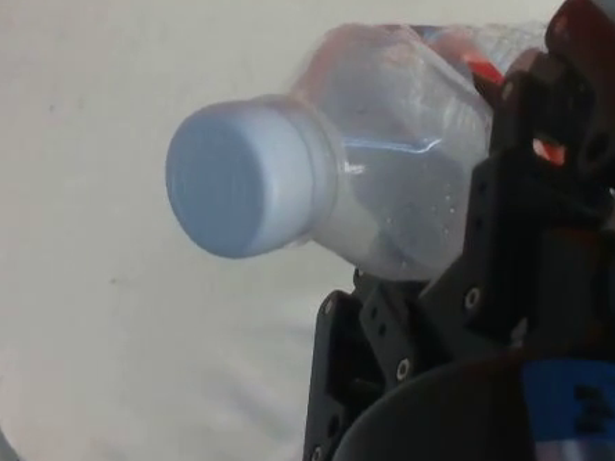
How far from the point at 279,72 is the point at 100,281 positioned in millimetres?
197

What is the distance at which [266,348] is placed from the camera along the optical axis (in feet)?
2.582

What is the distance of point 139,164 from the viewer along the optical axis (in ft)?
1.828

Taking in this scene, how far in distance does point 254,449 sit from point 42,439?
0.268 m

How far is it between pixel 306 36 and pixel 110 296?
238mm

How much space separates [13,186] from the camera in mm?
518

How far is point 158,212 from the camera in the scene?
59.6 centimetres

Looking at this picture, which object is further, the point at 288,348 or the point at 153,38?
the point at 288,348

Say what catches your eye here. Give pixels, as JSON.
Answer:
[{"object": "cap", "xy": [241, 179]}]

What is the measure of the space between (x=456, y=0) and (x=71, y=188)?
300mm

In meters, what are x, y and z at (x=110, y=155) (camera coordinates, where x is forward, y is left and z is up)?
(0.541, 0.124, 0.047)

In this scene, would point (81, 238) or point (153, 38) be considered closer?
point (153, 38)

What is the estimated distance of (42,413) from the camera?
67.7 centimetres

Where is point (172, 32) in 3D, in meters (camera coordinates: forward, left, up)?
(0.502, 0.079, 0.116)

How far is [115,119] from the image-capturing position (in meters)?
0.523

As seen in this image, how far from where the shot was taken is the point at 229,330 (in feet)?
2.416

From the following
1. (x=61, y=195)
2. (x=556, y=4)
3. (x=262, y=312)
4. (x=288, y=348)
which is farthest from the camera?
(x=288, y=348)

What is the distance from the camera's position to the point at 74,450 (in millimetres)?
733
